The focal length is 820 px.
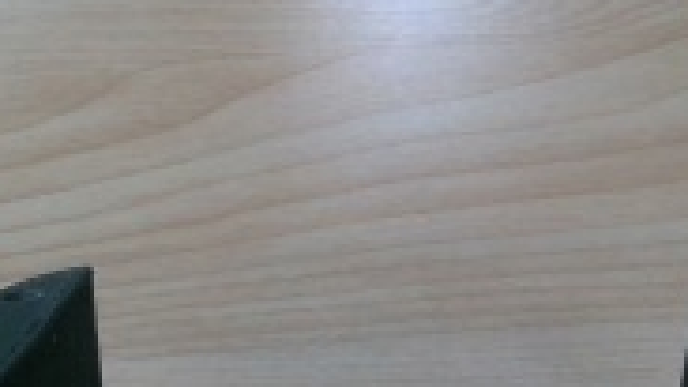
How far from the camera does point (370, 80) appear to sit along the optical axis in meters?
0.20

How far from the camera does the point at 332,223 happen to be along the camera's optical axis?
175mm

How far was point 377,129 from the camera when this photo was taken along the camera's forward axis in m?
0.19

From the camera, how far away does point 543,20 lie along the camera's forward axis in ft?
0.70

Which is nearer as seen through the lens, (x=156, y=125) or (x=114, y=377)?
(x=114, y=377)

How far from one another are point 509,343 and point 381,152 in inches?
2.19

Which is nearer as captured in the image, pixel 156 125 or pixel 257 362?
pixel 257 362

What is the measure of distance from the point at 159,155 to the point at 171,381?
0.06 meters

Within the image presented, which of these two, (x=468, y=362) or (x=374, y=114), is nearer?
(x=468, y=362)

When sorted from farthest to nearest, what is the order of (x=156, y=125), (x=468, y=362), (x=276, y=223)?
(x=156, y=125) → (x=276, y=223) → (x=468, y=362)

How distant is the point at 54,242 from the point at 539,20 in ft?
0.43

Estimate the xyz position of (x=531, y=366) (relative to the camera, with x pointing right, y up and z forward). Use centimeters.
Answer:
(3.5, -3.2, 15.0)

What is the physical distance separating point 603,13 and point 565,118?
4.0 centimetres

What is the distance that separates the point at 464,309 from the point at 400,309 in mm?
12

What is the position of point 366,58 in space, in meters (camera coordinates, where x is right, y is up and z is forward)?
(0.006, 0.033, 0.209)

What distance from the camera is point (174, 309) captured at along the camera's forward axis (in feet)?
0.53

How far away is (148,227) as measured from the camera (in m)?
0.18

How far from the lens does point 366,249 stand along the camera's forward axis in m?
0.17

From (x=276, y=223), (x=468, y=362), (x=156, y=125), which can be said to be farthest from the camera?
(x=156, y=125)

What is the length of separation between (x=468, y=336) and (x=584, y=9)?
10.3 cm

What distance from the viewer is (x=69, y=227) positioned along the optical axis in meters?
0.18

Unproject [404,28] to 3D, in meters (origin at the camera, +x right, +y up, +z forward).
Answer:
(0.015, 0.042, 0.216)

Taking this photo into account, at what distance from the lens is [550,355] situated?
151mm
